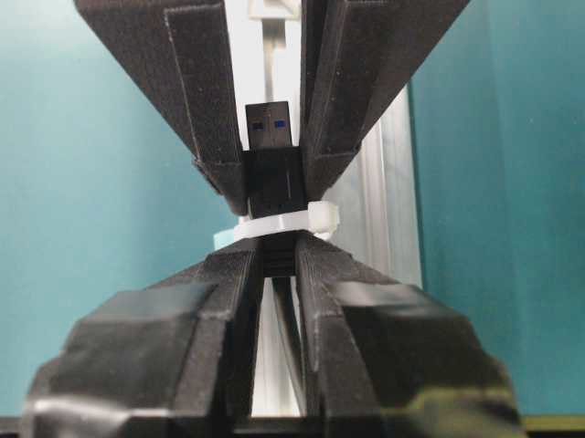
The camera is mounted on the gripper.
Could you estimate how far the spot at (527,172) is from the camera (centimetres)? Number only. 23.4
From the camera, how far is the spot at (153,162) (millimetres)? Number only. 224
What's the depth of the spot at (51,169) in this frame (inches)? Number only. 8.7
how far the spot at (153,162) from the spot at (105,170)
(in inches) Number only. 0.7
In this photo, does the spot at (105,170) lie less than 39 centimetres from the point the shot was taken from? yes
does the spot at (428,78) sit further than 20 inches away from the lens no
